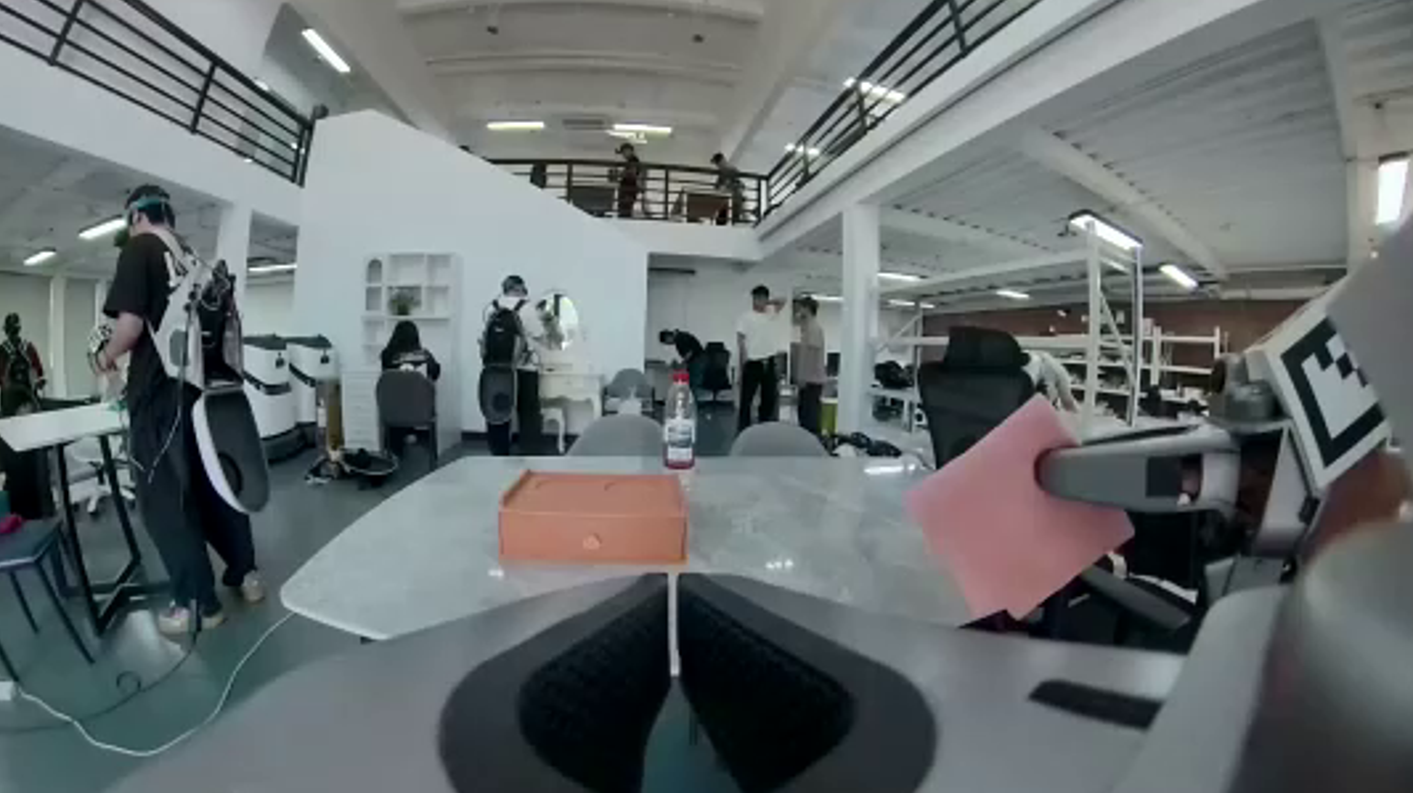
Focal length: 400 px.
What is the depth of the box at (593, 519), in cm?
50.9
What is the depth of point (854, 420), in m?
3.262
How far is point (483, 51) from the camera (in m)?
4.848
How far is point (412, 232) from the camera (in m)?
3.418
